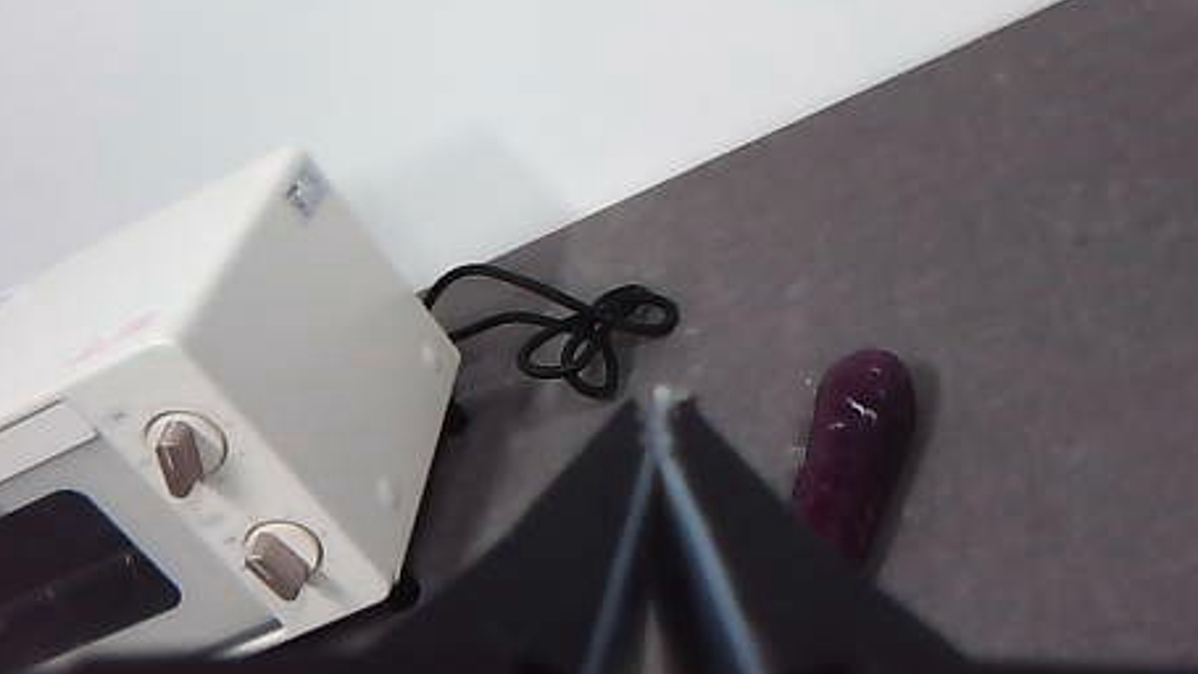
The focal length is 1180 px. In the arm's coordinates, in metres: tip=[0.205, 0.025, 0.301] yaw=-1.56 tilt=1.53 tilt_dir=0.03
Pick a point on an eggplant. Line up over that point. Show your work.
Eggplant: pixel (857, 451)
Where the gripper would land: below the image
Error right in the image ≈ -0.022 m
Error up in the image ≈ 0.305 m
Image right, in the arm's axes = (cos(yaw), sin(yaw)) = (cos(-1.56), sin(-1.56)) = (0.011, -1.000)
Image up, in the arm's axes = (-sin(yaw), cos(yaw)) = (1.000, 0.011)
Move = error right × image right + error up × image up = -0.022 × (0.011, -1.000) + 0.305 × (1.000, 0.011) = (0.305, 0.025) m
Goal = tip + move = (0.205, 0.025) + (0.305, 0.025) = (0.510, 0.050) m
Length of the move = √(0.305² + 0.025²) = 0.306 m
Lined up before the move (within 0.02 m)? 0.306 ≥ 0.02, so no
